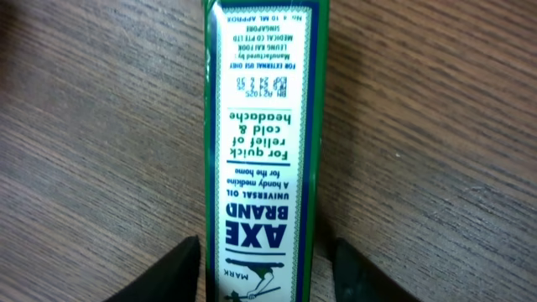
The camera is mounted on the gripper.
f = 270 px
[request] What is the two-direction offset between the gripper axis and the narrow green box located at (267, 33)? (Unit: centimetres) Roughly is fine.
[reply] I'd say 0 cm right and 7 cm up.
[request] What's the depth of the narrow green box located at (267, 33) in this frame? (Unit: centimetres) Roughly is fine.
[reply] Approximately 6 cm.
